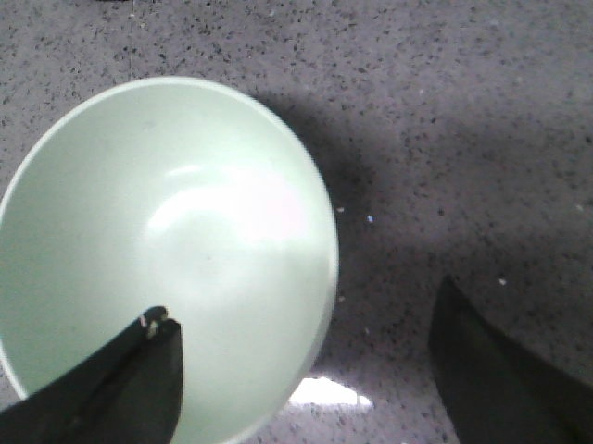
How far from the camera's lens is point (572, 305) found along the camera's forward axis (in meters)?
0.184

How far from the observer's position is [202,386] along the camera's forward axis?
0.624ft

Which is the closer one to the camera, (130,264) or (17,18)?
(130,264)

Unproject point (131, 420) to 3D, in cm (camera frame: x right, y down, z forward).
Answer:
(-3.1, 4.0, 8.7)

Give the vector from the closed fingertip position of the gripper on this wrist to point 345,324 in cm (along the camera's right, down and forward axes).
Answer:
(2.0, 1.8, 8.4)

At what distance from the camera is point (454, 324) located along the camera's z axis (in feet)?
0.320

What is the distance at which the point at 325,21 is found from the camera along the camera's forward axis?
22.6 centimetres

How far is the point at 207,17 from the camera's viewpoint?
23.9cm

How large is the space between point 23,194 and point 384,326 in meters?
0.157

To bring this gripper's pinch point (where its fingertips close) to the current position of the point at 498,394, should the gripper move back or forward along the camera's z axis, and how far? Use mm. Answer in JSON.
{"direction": "back", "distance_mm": 37}

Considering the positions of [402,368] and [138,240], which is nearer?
[402,368]

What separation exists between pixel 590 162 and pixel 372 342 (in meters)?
0.119

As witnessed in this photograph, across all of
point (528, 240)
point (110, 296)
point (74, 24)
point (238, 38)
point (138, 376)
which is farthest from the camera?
point (74, 24)

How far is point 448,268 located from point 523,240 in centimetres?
3.2

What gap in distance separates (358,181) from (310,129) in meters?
0.035

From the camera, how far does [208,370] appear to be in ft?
0.648

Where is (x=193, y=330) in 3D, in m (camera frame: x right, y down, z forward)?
(-0.046, 0.055, 0.212)

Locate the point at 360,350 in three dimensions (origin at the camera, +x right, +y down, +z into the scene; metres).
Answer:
(0.029, 0.060, 0.198)

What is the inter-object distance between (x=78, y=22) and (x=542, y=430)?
28.0 centimetres

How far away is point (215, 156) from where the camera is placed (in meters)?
0.210

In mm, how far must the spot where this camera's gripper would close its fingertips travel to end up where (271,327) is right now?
86

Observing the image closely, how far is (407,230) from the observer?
20.2 centimetres

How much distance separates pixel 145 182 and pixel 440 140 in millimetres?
137

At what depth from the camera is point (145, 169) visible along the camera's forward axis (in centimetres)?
21.2

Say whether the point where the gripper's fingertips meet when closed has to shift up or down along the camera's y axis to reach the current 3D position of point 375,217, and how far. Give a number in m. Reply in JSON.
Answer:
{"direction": "up", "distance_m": 0.029}

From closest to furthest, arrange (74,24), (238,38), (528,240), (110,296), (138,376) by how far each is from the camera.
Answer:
1. (138,376)
2. (528,240)
3. (110,296)
4. (238,38)
5. (74,24)

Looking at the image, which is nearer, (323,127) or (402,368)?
(402,368)
